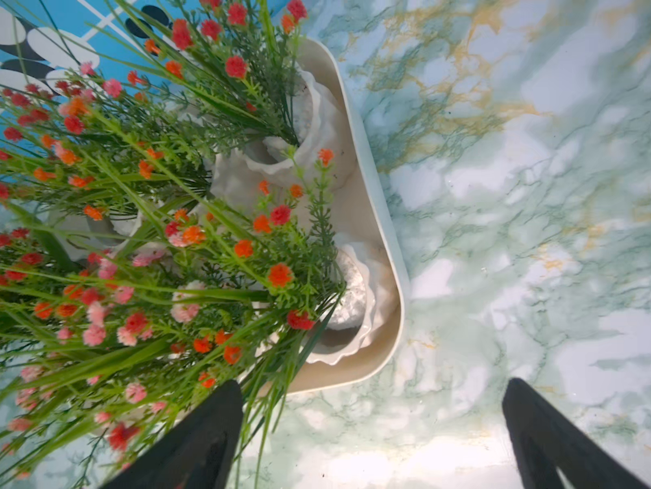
range offset the spot at (527, 327) behind the spot at (219, 89): 1.3in
d(the spot at (219, 89), the spot at (527, 327)): 10.8in
the spot at (102, 141) to the spot at (425, 408) straight line: 12.0in
farther target (the spot at (425, 408), the spot at (271, 108)): The spot at (425, 408)
estimated depth of the spot at (612, 28): 7.3in
the spot at (102, 141) distance from viewpoint: 7.6in
depth of the spot at (621, 382): 6.9in
